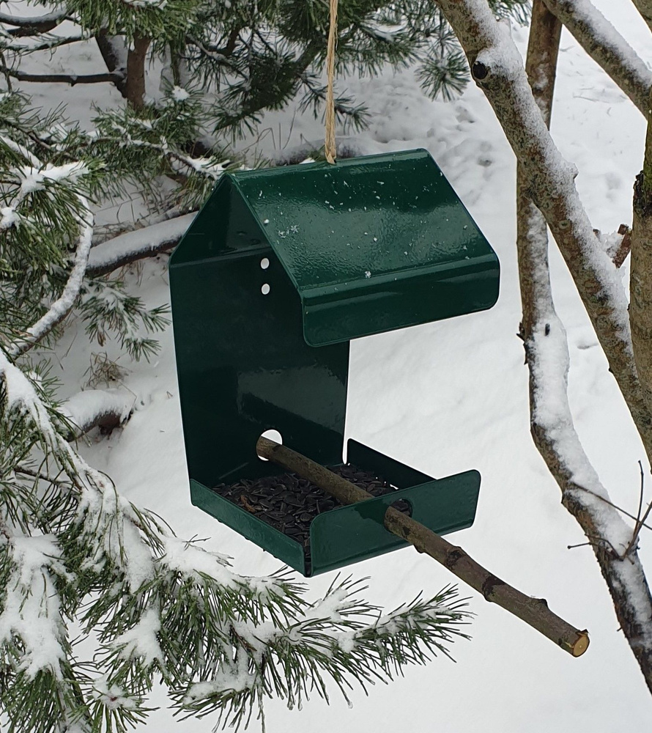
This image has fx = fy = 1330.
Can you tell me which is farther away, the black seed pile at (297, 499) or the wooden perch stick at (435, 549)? black seed pile
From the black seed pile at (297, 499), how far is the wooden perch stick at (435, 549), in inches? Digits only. 5.8
